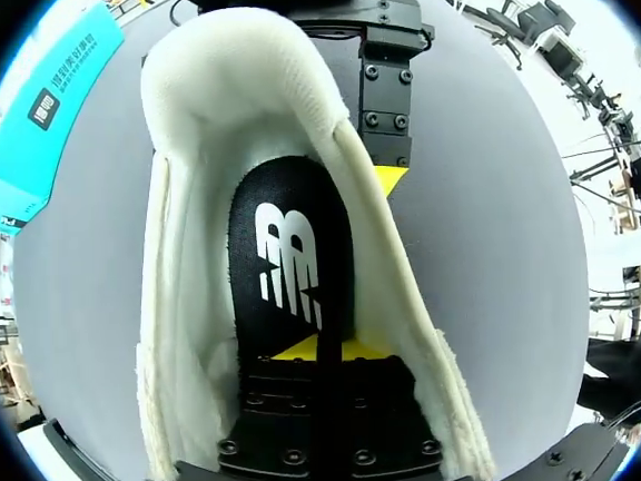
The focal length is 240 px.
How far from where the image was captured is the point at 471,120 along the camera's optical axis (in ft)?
0.538

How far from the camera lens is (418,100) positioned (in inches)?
6.51

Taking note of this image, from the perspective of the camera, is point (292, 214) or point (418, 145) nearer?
point (292, 214)

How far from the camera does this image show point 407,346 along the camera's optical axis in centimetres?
7.4

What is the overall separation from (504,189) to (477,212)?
44 mm

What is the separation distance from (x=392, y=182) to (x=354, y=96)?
0.403 ft

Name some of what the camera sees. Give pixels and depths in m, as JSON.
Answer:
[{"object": "cream fleece-lined shoe", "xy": [189, 262], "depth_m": 0.083}]

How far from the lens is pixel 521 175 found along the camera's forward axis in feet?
0.512

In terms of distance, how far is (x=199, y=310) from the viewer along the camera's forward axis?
0.086 meters

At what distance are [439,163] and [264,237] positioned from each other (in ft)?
0.448

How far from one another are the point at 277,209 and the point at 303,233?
16mm

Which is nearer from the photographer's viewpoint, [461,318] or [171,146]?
[171,146]

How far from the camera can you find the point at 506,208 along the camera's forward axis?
0.490ft

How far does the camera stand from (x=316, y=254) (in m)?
0.109

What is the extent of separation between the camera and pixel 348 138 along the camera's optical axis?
6.7 centimetres

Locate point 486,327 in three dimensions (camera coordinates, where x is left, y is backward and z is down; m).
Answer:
(-0.123, -0.133, 0.064)

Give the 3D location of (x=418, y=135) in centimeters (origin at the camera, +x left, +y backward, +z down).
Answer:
(-7.6, -15.8, -8.2)

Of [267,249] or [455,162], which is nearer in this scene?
[267,249]
